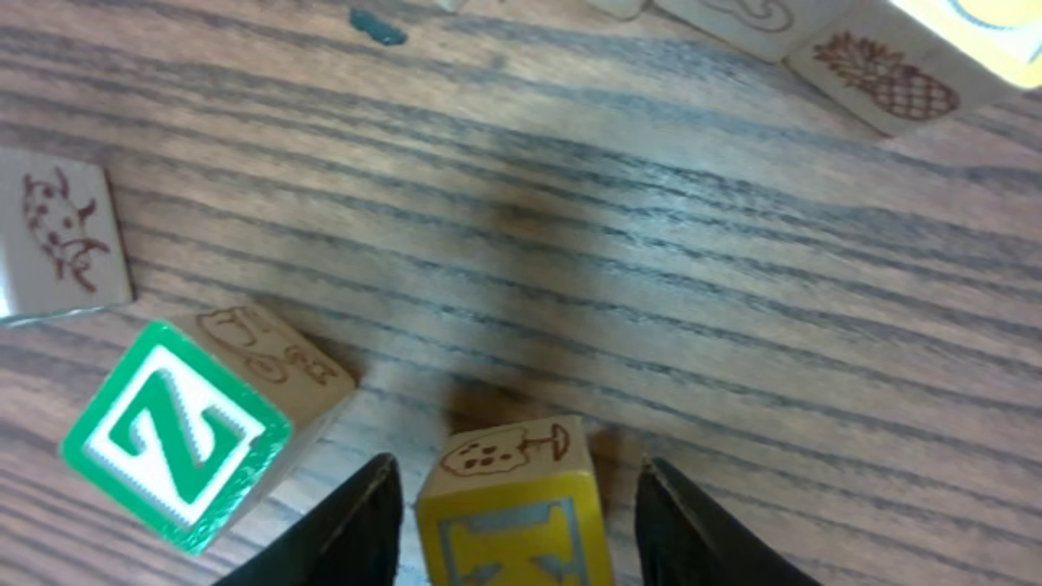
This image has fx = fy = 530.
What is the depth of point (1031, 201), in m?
0.107
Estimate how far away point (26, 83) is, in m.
0.114
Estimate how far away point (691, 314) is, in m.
0.111
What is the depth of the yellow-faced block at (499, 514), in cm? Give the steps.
Actual span ≈ 2.9 cm
Edges: (420, 527), (598, 498)
Span in the image = √((598 − 420)² + (527 − 498)²) = 180 px
Distance = focal length × actual span ÷ span in the image = 530 × 2.9 ÷ 180 = 8.5 cm
